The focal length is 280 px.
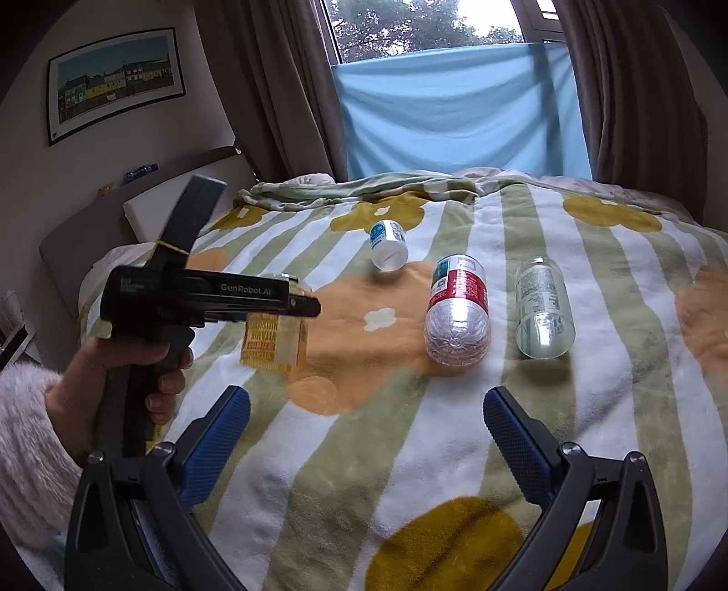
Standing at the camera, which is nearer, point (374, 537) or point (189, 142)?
point (374, 537)

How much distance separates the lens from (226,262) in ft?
2.114

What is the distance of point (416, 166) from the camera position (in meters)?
1.105

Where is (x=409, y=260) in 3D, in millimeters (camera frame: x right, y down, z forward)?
(78, -87, 473)

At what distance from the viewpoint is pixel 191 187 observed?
0.155 m

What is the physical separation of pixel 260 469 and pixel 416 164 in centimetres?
123.5

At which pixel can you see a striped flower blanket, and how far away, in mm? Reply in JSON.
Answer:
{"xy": [409, 454], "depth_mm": 194}

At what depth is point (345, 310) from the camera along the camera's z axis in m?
0.392

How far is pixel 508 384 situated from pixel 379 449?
128 mm

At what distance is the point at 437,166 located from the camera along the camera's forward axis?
106.6cm

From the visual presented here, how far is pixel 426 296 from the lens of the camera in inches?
14.72

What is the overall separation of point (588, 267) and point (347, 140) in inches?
47.07

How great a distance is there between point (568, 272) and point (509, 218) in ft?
0.638

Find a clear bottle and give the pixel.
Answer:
(543, 309)

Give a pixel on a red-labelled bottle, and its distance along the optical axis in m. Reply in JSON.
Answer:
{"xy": [457, 309], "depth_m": 0.246}

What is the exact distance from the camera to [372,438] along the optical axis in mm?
217

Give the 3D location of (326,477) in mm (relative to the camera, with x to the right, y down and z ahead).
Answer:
(-30, 131, 192)

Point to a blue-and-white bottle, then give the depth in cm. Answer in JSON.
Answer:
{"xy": [387, 245], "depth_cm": 43.2}

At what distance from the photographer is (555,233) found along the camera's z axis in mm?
388

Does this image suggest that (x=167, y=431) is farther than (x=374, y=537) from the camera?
Yes

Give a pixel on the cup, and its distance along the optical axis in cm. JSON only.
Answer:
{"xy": [272, 336], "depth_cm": 21.6}

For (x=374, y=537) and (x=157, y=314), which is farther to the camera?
(x=374, y=537)
